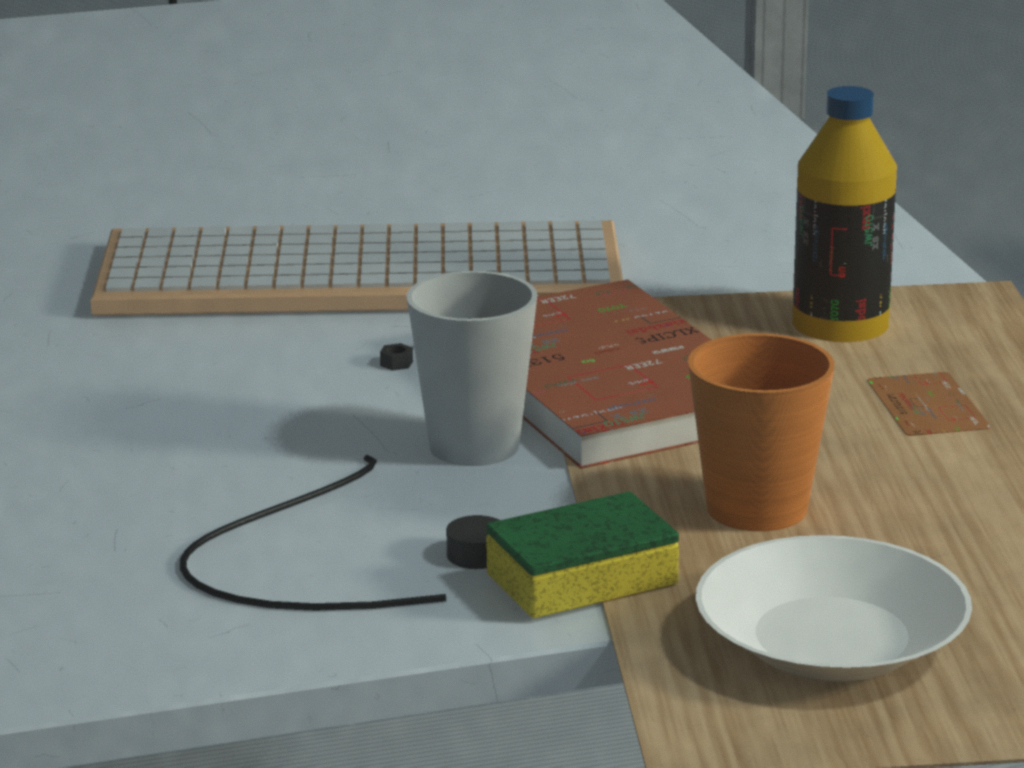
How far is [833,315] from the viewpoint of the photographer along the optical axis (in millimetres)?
1840

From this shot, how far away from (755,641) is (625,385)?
29.5 centimetres

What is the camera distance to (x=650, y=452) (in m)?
1.696

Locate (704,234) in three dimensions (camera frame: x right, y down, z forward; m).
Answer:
(0.138, -0.107, 2.031)

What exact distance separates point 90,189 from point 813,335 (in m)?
0.594

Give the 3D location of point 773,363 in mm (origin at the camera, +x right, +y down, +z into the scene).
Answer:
(151, -12, 1629)

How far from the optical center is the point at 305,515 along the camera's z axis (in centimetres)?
163.1

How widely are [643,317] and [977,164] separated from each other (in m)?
2.774

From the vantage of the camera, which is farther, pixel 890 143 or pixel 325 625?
pixel 890 143

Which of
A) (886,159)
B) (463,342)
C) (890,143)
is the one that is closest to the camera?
(463,342)

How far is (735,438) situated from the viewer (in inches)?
61.97

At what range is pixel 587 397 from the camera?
5.636ft

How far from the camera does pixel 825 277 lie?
1.832m

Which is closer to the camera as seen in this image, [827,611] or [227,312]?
[827,611]

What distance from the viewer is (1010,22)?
5.203m

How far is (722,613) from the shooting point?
4.867ft

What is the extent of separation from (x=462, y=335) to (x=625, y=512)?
6.31 inches

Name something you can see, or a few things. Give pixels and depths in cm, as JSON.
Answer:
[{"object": "bottle", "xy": [844, 225], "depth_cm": 181.3}, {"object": "nut", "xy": [396, 356], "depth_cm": 181.3}]
